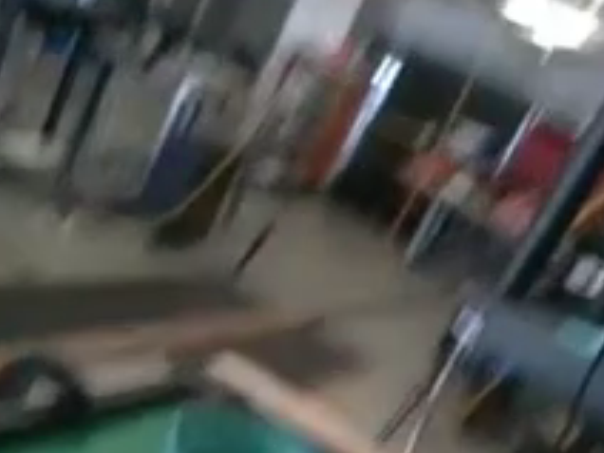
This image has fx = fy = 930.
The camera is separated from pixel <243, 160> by 576.5 centimeters.
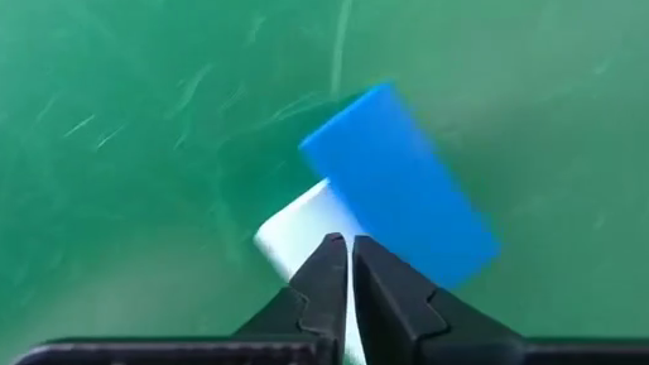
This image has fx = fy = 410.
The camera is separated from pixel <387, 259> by 8.9 centimeters.
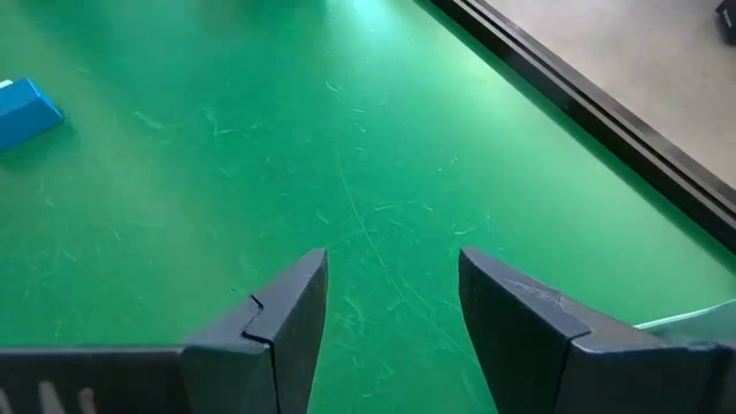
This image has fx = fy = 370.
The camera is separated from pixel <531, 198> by 30.5 centimeters.
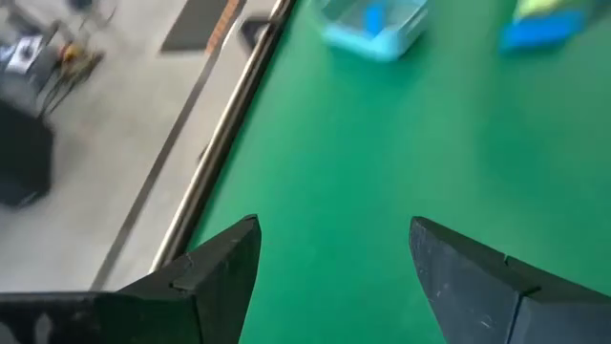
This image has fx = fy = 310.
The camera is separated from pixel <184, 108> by 194.9 centimeters.
